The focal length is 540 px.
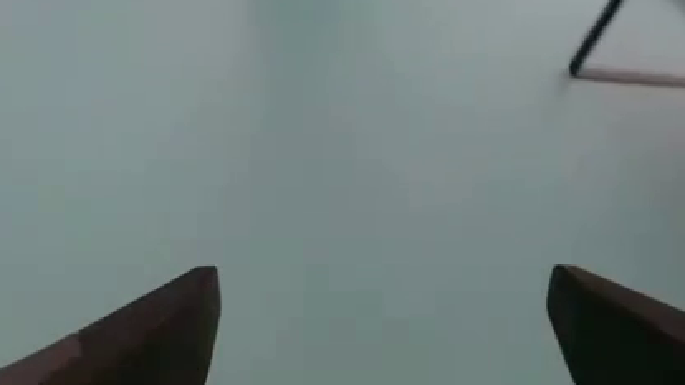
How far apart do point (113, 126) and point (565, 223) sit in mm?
227

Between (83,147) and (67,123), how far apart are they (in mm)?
19

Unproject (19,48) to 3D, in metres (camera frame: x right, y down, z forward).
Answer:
(-0.168, -0.075, 0.273)

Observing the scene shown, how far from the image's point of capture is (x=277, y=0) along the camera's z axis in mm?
357

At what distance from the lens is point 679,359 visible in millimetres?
72

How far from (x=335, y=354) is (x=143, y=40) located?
20.9 centimetres

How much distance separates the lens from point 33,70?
0.265m

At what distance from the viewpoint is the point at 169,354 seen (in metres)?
0.081

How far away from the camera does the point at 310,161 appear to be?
0.867ft

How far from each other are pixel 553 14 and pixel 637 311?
405 millimetres

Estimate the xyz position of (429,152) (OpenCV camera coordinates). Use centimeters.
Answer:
(4.6, -2.1, 28.7)

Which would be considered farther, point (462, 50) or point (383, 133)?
point (462, 50)

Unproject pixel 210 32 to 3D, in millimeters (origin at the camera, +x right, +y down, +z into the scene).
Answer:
(-79, -96, 319)

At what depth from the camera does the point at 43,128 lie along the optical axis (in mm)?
242

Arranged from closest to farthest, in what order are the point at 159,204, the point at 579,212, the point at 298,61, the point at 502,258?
the point at 159,204
the point at 502,258
the point at 579,212
the point at 298,61

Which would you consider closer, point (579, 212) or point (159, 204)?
point (159, 204)

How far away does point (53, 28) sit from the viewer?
29.0 centimetres

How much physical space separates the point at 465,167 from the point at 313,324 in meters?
0.127

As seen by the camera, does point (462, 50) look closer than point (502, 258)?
No

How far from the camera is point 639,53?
1.364 feet

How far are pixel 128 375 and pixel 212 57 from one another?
260 millimetres

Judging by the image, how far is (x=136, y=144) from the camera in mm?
247

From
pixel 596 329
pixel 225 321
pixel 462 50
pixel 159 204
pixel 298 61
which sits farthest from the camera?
pixel 462 50
